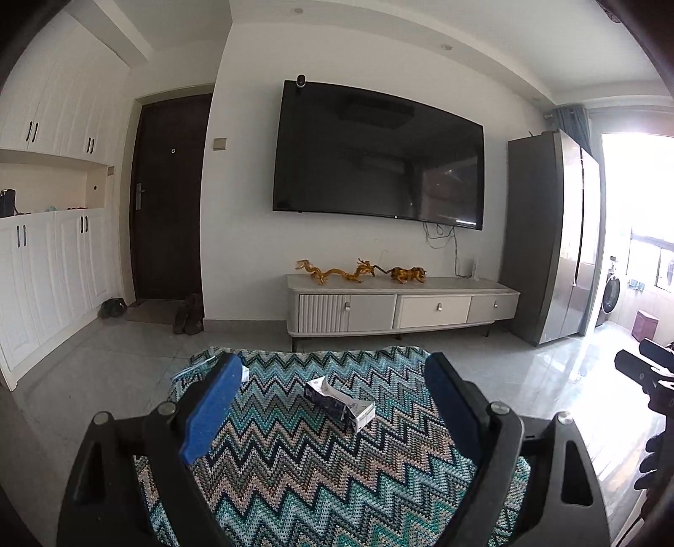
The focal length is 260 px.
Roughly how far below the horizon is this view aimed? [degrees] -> about 13°
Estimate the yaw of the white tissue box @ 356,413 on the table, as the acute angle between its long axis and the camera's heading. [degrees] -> about 51°
